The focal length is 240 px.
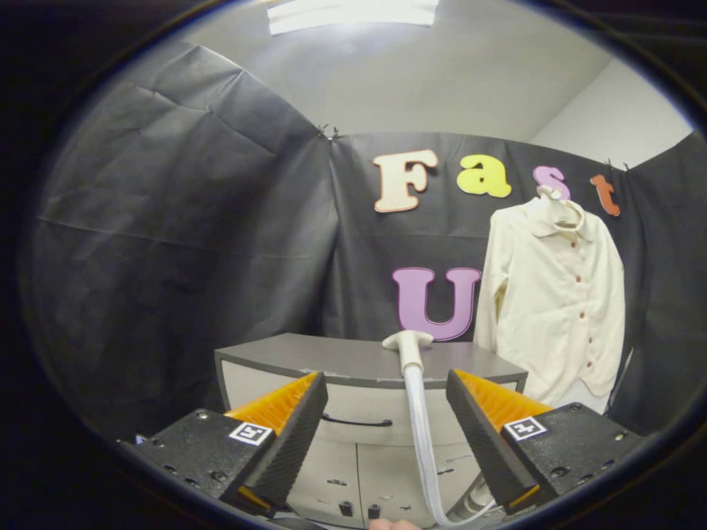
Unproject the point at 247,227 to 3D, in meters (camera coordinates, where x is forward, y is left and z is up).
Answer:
(0.617, 0.295, 0.120)

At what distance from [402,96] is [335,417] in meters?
2.52

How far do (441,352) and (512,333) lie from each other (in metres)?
0.16

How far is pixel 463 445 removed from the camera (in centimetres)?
25.6

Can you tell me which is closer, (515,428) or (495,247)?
(515,428)

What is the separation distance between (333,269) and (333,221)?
200 mm

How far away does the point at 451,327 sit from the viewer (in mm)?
770

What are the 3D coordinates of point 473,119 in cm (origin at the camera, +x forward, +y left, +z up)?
(182.3, -115.0, 176.1)

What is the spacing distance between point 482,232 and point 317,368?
78.1 cm

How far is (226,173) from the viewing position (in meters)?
0.52

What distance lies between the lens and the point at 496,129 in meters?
1.88

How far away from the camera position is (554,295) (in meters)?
0.39

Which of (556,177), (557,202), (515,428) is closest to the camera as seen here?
(515,428)

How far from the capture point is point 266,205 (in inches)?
26.54

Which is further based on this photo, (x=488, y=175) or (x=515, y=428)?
(x=488, y=175)

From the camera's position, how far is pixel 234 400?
0.33 metres

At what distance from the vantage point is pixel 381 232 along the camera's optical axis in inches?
35.19
